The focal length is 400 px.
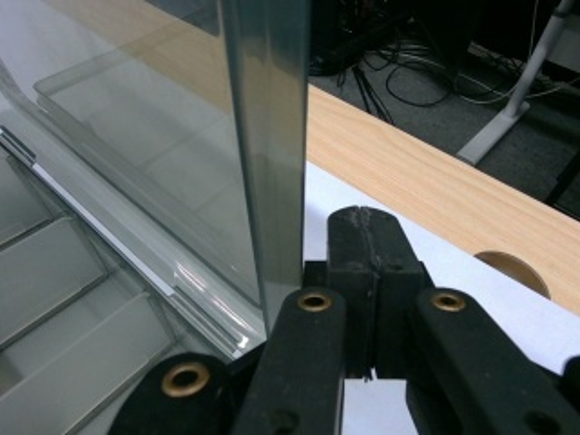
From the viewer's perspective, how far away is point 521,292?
0.597 ft

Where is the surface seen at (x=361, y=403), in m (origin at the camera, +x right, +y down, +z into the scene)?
(0.028, 0.073, 0.152)

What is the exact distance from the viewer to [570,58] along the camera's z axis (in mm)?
1163

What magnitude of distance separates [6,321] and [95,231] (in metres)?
0.049

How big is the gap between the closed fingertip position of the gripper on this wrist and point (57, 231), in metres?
0.114

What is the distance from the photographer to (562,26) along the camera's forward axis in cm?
110.6

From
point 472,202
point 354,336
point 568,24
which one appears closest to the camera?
point 354,336

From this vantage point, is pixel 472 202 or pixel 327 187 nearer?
pixel 327 187

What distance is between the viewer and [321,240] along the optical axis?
20.5 cm

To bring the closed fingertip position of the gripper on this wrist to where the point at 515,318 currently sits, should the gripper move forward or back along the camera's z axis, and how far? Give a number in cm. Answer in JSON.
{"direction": "forward", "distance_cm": 6.3}

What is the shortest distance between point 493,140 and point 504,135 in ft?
0.337

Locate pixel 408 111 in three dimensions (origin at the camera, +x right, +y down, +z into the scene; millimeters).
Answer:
(439, -392, 1419)

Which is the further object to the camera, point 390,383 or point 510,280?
point 510,280

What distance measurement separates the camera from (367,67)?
1608 mm

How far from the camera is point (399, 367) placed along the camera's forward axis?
7.7 cm

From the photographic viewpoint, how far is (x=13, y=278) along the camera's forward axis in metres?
0.152

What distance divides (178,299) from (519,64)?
6.080 feet

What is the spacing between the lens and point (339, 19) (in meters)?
1.430

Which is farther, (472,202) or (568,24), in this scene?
(568,24)

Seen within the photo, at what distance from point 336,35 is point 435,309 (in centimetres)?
155.6

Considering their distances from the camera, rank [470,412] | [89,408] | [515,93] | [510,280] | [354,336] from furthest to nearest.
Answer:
[515,93] → [510,280] → [89,408] → [354,336] → [470,412]

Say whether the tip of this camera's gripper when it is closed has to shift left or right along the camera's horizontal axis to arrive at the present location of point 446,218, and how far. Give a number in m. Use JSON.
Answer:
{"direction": "right", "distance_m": 0.083}

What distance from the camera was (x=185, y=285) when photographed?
131mm

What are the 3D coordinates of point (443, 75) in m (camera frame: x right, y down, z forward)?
(0.639, -0.594, 1.586)

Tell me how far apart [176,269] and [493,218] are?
0.205 meters

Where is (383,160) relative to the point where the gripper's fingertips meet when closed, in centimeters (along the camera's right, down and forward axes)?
(4.9, -4.8, 17.0)

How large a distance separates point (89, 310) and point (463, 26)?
1.475 meters
